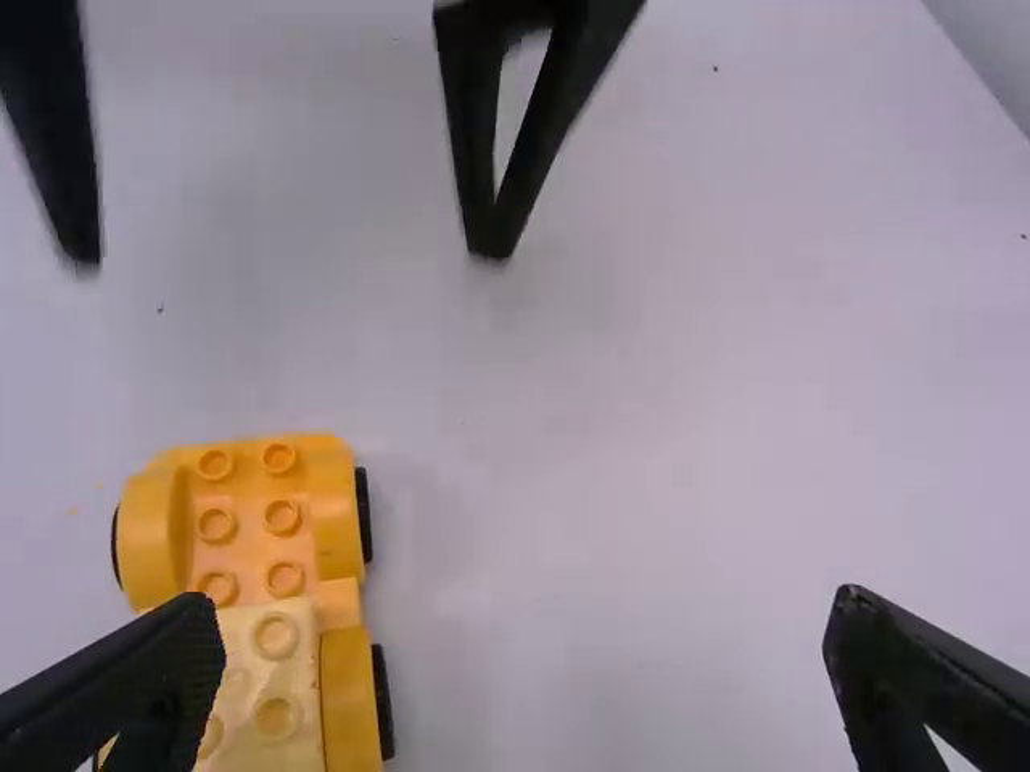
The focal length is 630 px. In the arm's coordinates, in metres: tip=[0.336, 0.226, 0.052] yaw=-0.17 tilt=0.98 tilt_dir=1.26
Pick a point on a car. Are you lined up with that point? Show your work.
Car: at (264, 515)
Where the gripper would land, going straight down: (459, 679)
Offset right in the picture ≈ -0.054 m
Offset up in the picture ≈ 0.034 m
Picture right, in the arm's axes = (cos(yaw), sin(yaw)) = (cos(-0.17), sin(-0.17)) = (0.986, -0.169)
Picture up, in the arm's axes = (-sin(yaw), cos(yaw)) = (0.169, 0.986)
Move = offset right × picture right + offset up × picture up = -0.054 × (0.986, -0.169) + 0.034 × (0.169, 0.986) = (-0.047, 0.043) m
Goal = tip + move = (0.336, 0.226) + (-0.047, 0.043) = (0.289, 0.269) m
Length of the move = √((-0.047)² + 0.043²) = 0.064 m
Lined up (within 0.02 m)? 0.064 ≥ 0.02, so no
